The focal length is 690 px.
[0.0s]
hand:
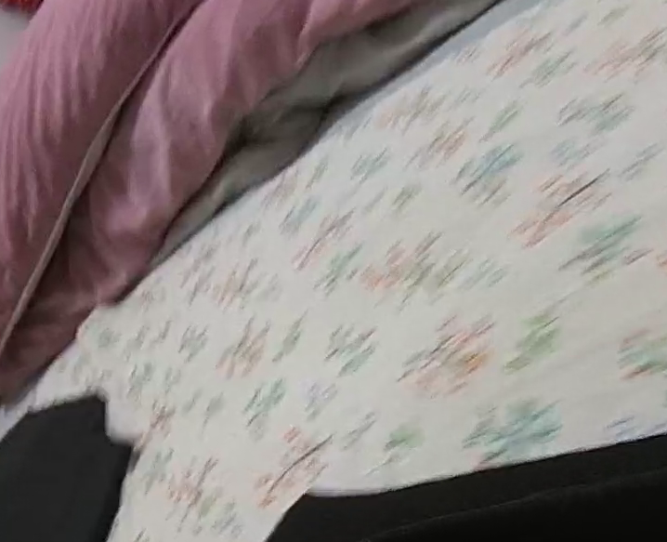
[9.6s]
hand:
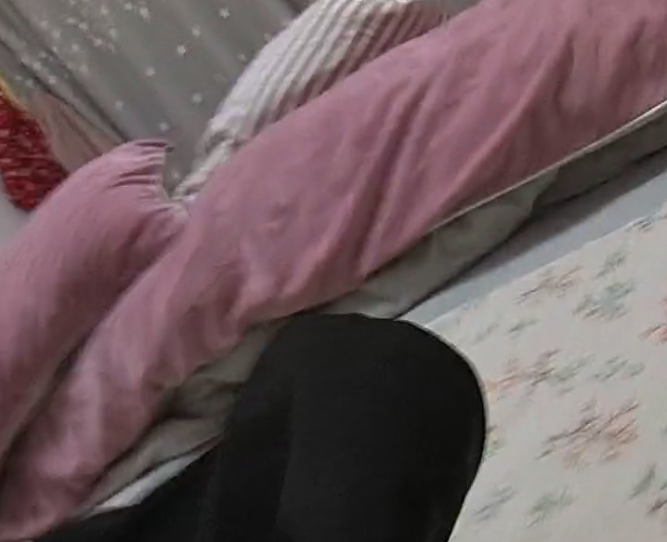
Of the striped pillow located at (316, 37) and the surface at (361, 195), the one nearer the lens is the surface at (361, 195).
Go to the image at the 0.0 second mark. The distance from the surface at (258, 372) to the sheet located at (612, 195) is 27 cm.
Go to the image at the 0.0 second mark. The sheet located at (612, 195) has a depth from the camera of 34 cm.
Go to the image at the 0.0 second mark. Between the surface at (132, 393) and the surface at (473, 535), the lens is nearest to the surface at (473, 535).
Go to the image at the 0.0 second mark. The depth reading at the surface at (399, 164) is 52 cm.
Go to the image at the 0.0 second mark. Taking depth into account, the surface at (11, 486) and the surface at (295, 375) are 34 cm apart.
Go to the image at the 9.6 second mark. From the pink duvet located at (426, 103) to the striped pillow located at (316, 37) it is 43 cm.
